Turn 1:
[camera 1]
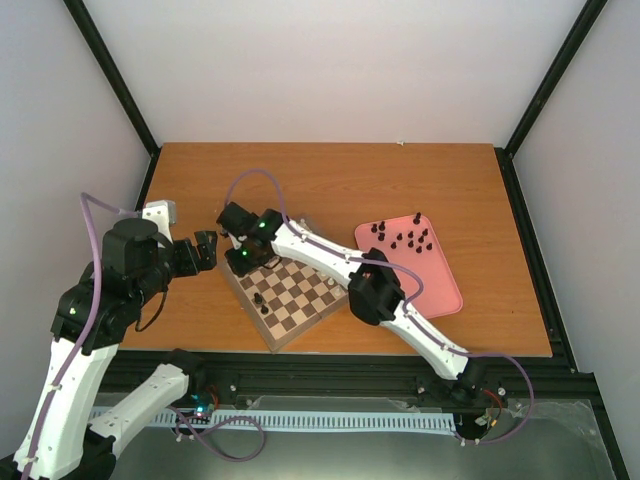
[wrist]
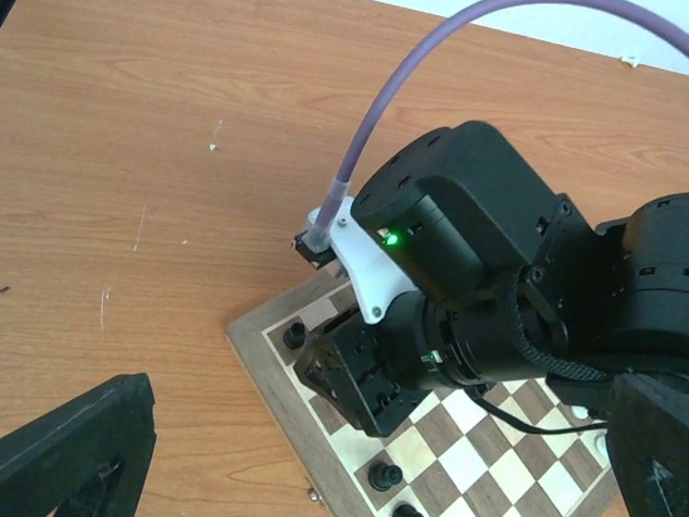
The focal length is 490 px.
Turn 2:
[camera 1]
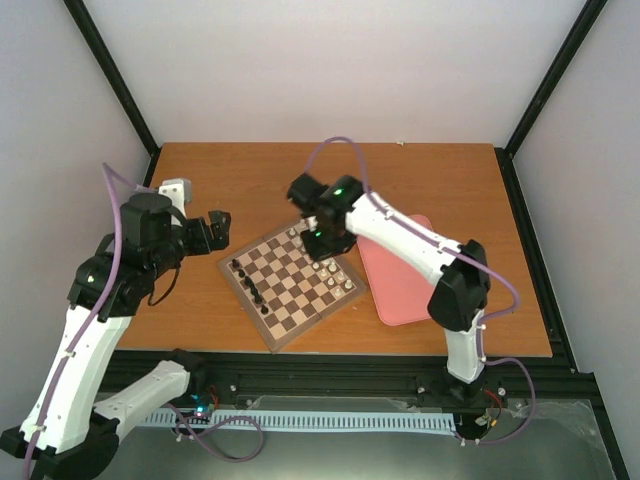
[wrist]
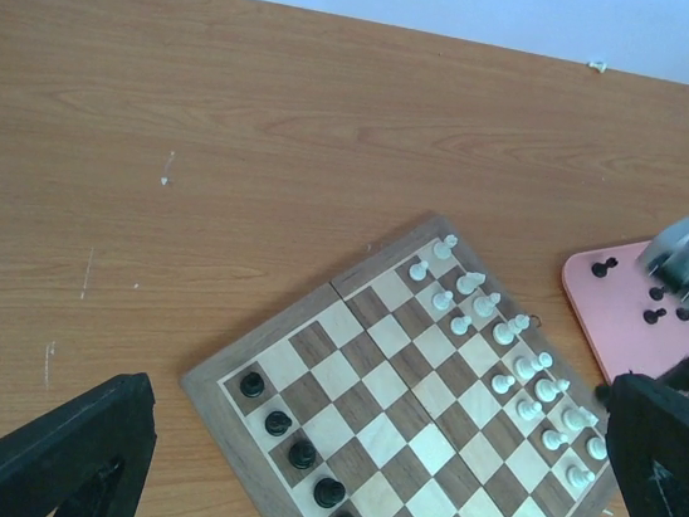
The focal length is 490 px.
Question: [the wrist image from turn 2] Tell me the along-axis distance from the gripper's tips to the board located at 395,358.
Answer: 10.3 inches.

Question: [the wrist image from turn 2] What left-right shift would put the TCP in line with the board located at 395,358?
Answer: 0.5 inches right.

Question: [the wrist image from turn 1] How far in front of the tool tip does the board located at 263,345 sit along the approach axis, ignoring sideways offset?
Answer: 9.3 inches.

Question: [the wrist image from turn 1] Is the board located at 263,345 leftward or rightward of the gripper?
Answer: Left.

